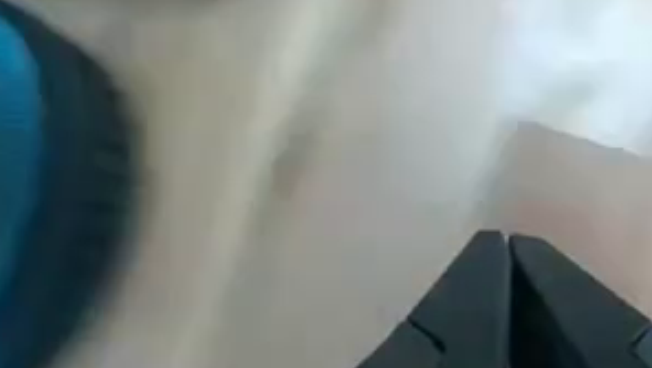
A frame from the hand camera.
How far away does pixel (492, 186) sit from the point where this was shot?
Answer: About 13.2 cm
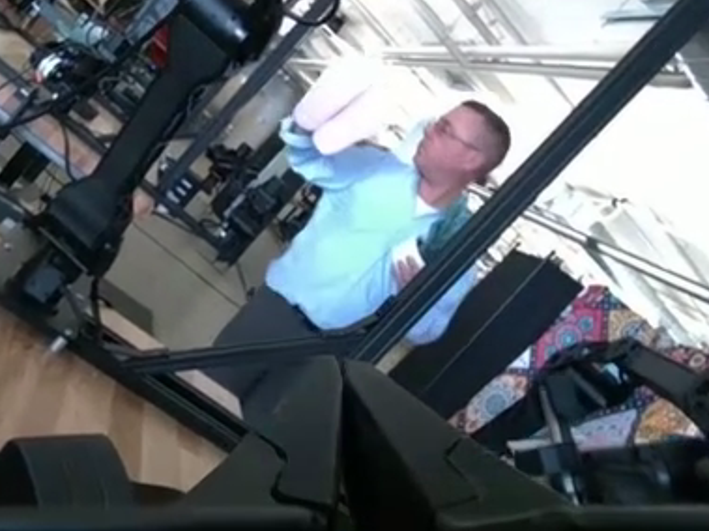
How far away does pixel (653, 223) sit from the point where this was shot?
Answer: About 413.3 cm
